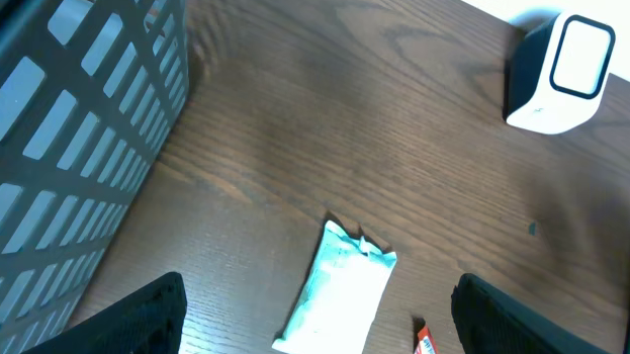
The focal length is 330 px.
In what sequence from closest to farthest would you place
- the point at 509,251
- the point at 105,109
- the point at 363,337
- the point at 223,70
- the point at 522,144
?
the point at 105,109 < the point at 363,337 < the point at 223,70 < the point at 509,251 < the point at 522,144

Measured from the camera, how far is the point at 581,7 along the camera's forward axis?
1.324 feet

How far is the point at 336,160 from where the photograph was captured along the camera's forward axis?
0.365 metres

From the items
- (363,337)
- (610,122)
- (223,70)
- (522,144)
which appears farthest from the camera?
(610,122)

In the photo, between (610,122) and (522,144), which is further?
(610,122)

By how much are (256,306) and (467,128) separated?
32.5cm

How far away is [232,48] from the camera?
0.361 m

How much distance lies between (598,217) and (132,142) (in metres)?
0.549

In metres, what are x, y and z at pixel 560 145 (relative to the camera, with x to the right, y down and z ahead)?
(0.334, -0.043, 0.440)

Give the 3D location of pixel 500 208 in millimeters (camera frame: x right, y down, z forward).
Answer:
(228, 39, 401)

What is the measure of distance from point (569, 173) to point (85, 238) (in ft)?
1.768

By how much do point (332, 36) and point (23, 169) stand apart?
0.345m

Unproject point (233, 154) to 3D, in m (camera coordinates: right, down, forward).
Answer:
(-0.085, -0.024, 0.341)

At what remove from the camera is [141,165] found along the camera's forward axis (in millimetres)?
243

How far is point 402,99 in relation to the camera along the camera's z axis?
0.397 meters

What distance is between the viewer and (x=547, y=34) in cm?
37.2

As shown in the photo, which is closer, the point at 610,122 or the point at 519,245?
the point at 519,245

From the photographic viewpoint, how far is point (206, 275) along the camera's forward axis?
315 millimetres

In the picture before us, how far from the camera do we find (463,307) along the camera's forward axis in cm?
8.9

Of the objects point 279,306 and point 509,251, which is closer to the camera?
point 279,306

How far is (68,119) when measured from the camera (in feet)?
0.408

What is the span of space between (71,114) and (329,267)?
0.813ft

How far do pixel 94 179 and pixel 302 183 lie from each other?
0.682 ft
